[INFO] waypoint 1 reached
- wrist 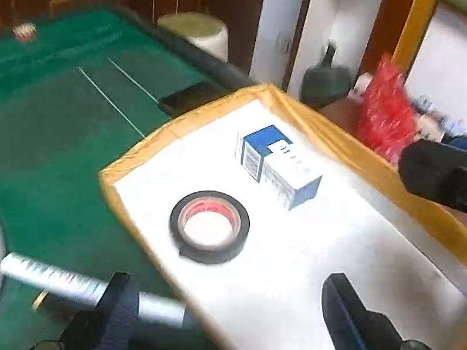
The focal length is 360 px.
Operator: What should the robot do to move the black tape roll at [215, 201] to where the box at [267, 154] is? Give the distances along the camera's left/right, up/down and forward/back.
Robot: 1.7 inches to the right / 1.5 inches up / 0.4 inches forward.
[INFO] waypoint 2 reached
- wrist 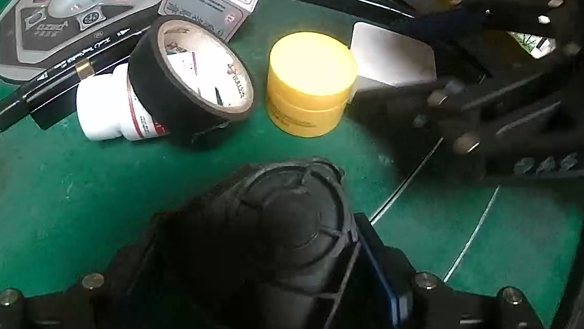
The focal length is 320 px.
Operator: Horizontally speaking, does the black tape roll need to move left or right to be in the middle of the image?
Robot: Right.
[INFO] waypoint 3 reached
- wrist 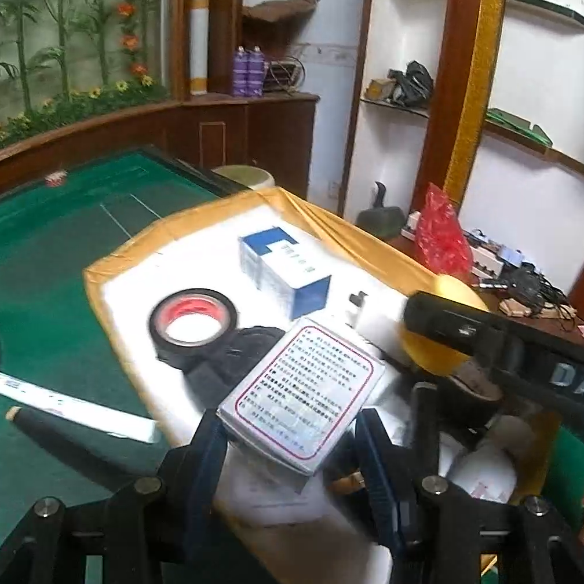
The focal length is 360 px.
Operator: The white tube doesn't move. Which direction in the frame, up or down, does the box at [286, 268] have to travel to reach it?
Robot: Down.
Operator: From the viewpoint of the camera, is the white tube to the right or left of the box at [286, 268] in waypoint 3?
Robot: Left.
